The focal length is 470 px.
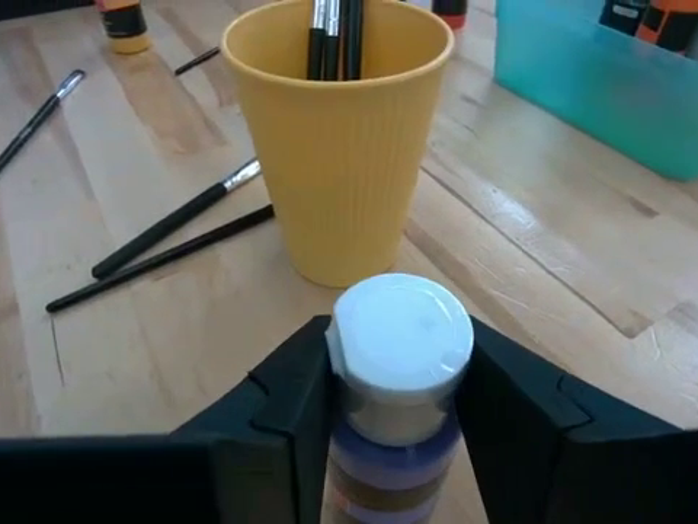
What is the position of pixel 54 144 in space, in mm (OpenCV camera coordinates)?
(-195, -78, 313)

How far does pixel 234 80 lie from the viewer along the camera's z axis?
162mm

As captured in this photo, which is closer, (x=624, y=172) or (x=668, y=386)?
(x=668, y=386)

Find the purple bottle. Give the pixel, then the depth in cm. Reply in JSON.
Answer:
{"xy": [400, 363], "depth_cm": 8.6}

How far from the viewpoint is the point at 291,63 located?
202mm

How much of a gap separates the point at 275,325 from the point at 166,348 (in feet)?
0.16

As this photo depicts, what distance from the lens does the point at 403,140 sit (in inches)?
6.63

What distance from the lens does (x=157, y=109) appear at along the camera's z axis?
1.118 feet

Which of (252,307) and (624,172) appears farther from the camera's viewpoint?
(624,172)

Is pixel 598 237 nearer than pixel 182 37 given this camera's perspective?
Yes

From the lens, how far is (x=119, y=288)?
228 millimetres

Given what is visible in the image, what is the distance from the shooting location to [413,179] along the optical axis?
0.646 feet

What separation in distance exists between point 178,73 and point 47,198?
0.525 ft

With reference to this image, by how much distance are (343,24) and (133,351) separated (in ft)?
0.54

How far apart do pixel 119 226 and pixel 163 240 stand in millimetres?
30

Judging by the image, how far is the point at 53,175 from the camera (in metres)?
0.29

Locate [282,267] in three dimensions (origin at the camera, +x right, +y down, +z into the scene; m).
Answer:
(-0.033, 0.002, 0.236)

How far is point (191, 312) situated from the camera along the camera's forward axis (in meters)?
0.22
